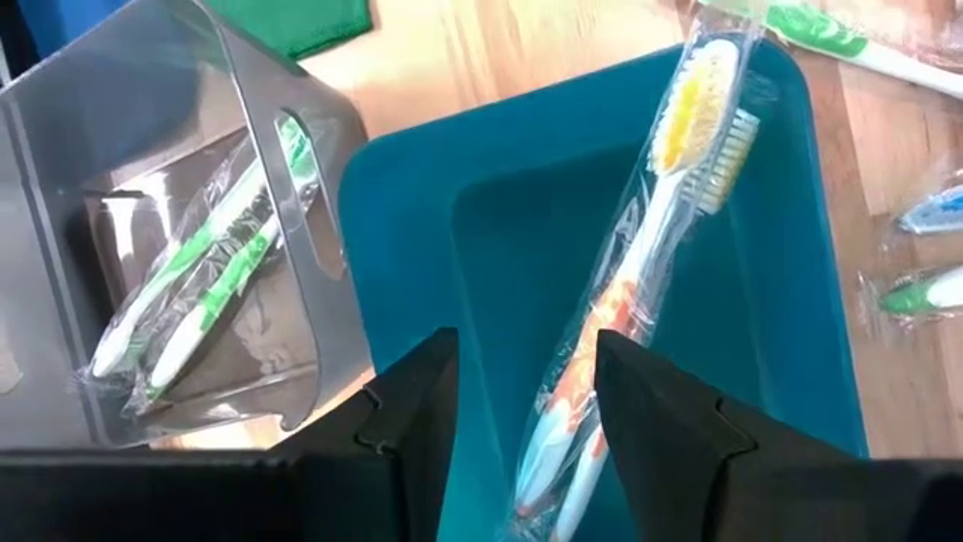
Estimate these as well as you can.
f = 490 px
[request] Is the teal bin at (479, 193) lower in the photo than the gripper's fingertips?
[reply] No.
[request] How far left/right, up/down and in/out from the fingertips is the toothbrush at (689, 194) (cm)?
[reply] 4.2 cm right, 3.2 cm up and 2.8 cm forward, relative to the hand.
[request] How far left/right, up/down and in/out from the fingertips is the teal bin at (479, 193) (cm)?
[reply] 1.3 cm left, 1.8 cm up and 10.8 cm forward, relative to the hand.
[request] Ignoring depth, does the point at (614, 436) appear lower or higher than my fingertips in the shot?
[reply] In the shot, the point at (614, 436) appears lower than the fingertips.
